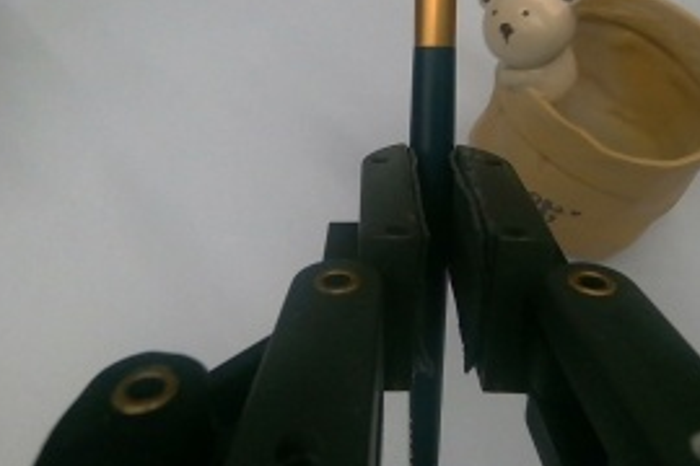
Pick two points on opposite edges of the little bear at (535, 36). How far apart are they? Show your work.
Actual size ≈ 2.6 cm
Edge pixels: (486, 36), (574, 36)
Size in pixels = 574 − 486 = 88 px
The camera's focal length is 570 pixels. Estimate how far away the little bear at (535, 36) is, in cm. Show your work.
Depth = focal length × actual size ÷ size in pixels = 570 × 2.6 ÷ 88 = 16.8 cm
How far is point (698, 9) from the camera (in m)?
0.296
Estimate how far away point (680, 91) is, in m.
0.208
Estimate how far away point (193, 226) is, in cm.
24.9
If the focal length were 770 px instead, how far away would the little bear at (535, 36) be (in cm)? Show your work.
Depth = focal length × actual size ÷ size in pixels = 770 × 2.6 ÷ 88 = 22.8 cm
